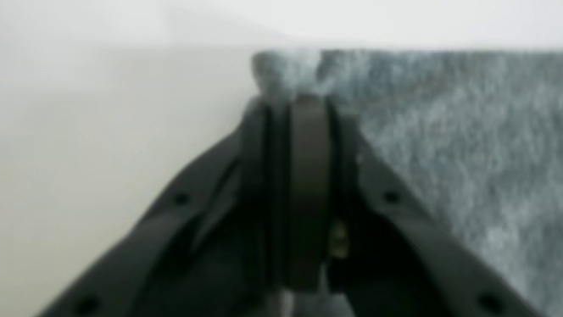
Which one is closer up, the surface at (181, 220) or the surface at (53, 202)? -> the surface at (181, 220)
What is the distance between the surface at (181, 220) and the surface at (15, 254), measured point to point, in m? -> 0.07 metres
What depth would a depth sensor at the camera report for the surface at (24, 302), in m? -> 0.12 metres
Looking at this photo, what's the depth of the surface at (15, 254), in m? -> 0.12 metres
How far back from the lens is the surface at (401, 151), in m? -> 0.12 metres
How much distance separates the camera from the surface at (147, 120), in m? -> 0.13 metres
